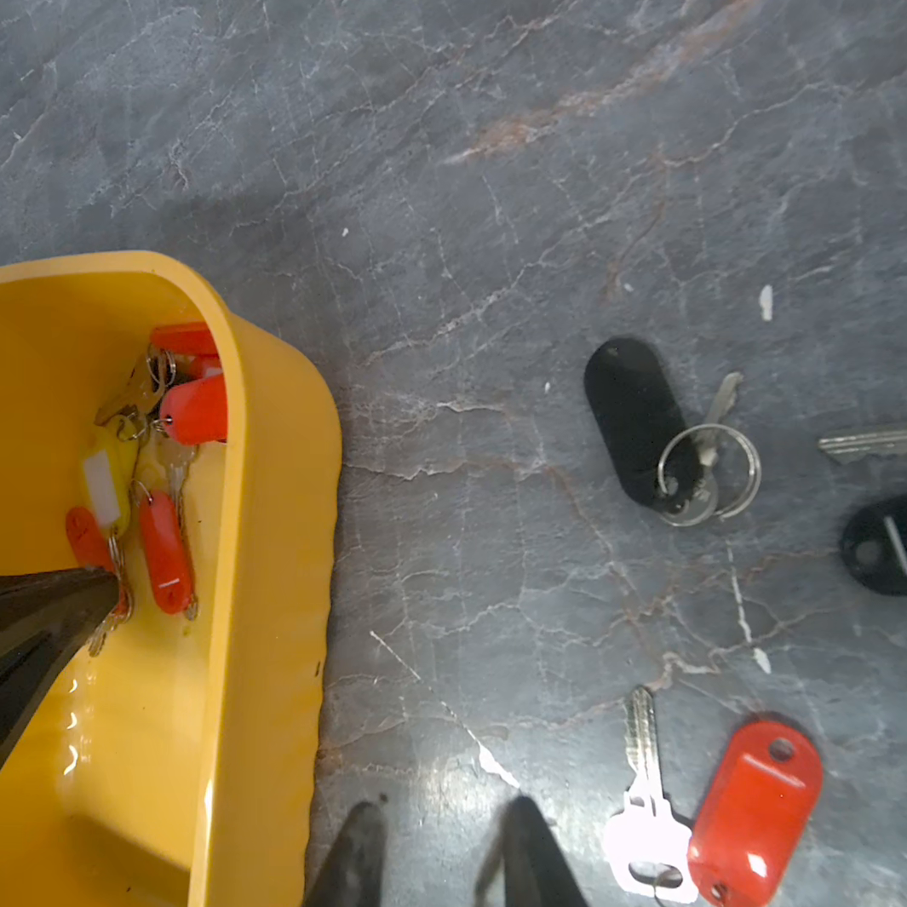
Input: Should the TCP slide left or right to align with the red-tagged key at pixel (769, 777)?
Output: right
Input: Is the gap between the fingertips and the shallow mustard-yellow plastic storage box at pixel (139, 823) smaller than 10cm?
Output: no
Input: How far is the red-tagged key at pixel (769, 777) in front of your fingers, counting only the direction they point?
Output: 4.0cm
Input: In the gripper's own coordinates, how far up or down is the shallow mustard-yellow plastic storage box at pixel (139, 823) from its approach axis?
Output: 14.6cm down
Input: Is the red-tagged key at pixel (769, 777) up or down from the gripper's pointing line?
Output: down
